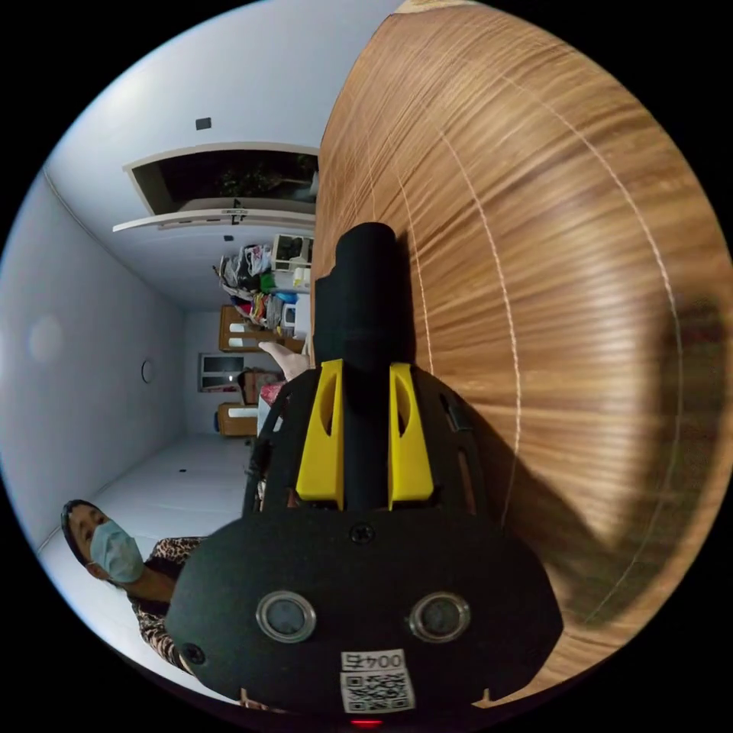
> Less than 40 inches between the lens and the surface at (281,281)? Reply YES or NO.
NO
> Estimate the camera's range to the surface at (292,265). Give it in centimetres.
That's 198.8 centimetres.
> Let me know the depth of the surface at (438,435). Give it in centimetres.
It's roughly 7.7 centimetres from the lens.
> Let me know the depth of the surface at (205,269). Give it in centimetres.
Somewhere near 231.7 centimetres.
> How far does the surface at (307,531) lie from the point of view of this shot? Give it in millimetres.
45 millimetres, roughly.
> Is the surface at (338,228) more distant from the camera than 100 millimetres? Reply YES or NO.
YES
